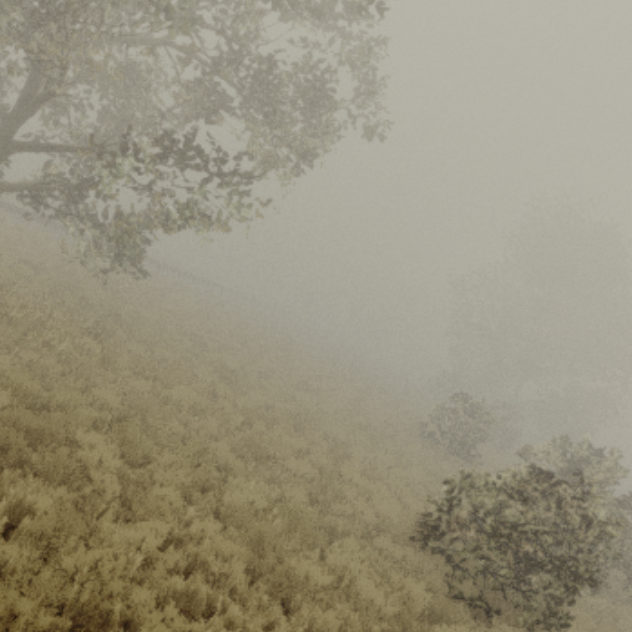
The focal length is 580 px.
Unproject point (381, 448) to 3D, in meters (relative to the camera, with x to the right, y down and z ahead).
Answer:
(2.15, 4.34, 19.82)

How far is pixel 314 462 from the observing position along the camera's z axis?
14627mm

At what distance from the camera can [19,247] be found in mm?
22378

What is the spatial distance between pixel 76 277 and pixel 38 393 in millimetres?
11666

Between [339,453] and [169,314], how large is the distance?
10.4m

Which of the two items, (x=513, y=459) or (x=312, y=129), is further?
(x=513, y=459)

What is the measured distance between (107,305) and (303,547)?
12812 mm

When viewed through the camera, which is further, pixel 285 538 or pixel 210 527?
pixel 285 538

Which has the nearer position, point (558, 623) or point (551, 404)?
point (558, 623)

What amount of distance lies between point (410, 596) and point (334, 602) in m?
1.58

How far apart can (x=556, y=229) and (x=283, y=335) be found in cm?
2384

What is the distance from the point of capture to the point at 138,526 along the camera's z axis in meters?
6.91

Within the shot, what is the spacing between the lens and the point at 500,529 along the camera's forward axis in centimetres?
992

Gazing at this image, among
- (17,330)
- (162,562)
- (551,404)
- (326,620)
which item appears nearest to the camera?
(162,562)

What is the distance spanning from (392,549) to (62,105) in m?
13.6

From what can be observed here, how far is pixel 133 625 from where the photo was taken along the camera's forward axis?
5.81 meters

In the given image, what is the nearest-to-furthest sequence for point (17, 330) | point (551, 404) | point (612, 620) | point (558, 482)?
point (558, 482) < point (17, 330) < point (612, 620) < point (551, 404)

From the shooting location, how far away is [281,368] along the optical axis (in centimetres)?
2553
